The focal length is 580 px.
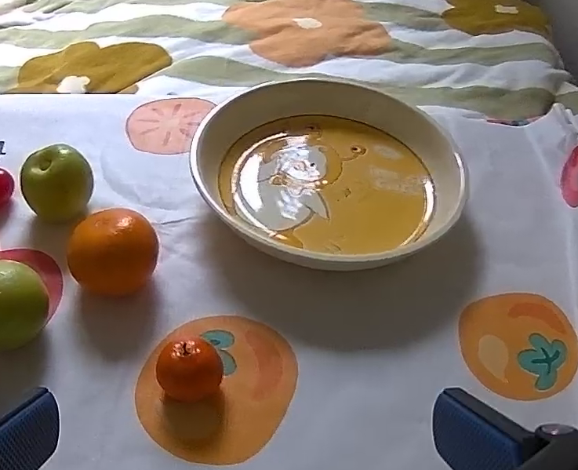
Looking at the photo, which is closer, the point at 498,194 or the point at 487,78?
the point at 498,194

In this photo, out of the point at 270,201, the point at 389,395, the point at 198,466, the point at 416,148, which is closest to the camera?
the point at 198,466

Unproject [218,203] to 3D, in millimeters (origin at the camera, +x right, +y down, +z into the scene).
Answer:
(-48, -22, 397)

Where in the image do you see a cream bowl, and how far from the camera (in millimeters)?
[450, 173], 426 millimeters

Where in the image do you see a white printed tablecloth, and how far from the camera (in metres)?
(352,440), 0.308 metres

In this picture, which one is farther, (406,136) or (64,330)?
(406,136)

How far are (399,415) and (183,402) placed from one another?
0.124 meters

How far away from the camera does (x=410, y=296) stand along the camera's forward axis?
37.8cm

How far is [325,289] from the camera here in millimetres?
377

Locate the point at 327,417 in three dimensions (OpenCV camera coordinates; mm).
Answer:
(23, 102, 317)

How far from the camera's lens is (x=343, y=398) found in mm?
325

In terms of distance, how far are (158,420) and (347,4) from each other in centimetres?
93.9

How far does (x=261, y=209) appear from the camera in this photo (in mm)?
414

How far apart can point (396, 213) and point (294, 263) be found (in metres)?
0.087

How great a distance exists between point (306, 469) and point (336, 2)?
94.6 centimetres

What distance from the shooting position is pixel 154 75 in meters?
0.841

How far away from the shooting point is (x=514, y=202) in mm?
448

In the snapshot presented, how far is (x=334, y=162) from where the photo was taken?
0.452 m

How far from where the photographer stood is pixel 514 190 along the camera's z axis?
0.457 meters
